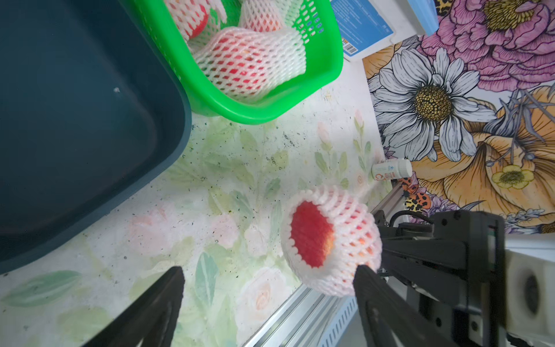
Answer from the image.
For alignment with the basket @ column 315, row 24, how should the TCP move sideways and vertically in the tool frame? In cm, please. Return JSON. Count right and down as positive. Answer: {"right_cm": 6.6, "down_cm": -13.6}
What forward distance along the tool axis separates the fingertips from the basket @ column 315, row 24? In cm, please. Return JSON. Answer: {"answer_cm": 29.1}
